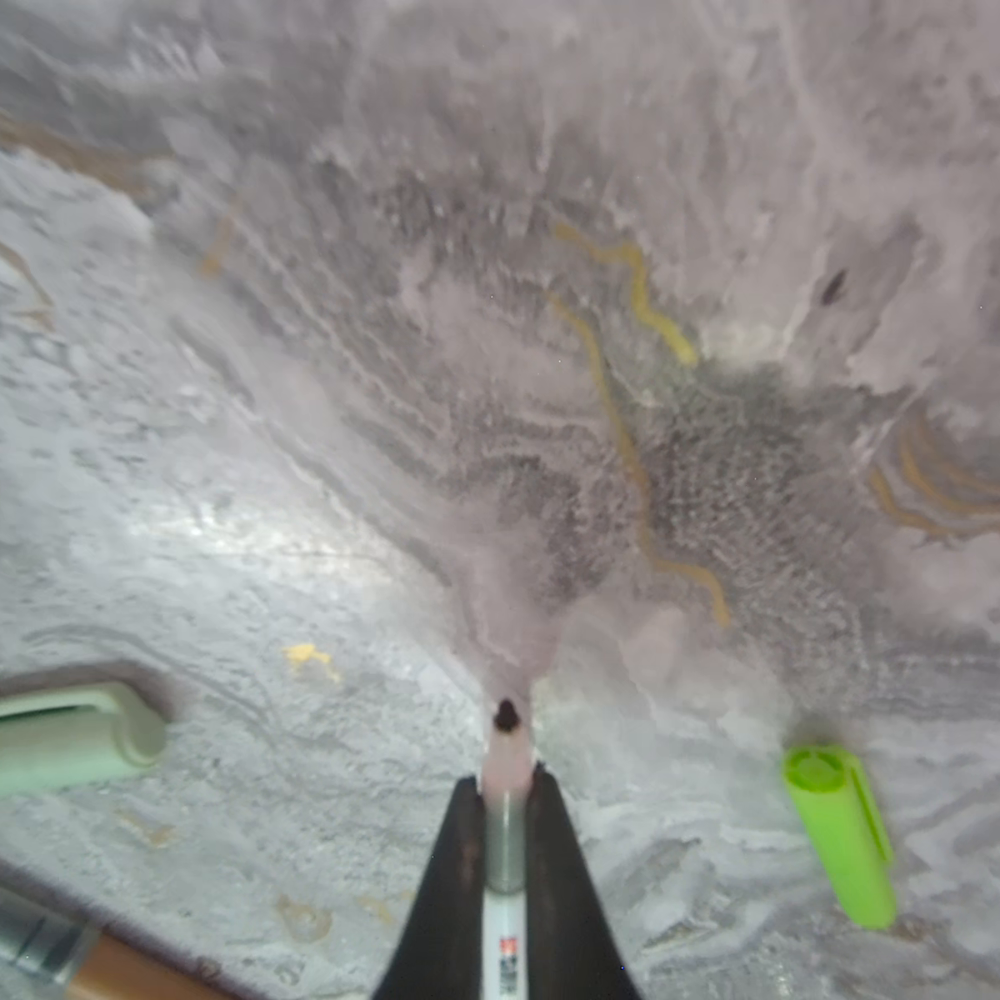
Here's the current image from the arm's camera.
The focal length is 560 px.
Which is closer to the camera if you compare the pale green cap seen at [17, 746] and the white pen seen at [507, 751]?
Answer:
the white pen
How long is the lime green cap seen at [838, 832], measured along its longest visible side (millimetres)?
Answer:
42 millimetres
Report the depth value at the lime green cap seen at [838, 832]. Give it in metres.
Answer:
0.107 metres
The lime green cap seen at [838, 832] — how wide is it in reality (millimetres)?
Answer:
15 millimetres
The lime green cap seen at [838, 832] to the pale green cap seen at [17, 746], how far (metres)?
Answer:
0.157 metres
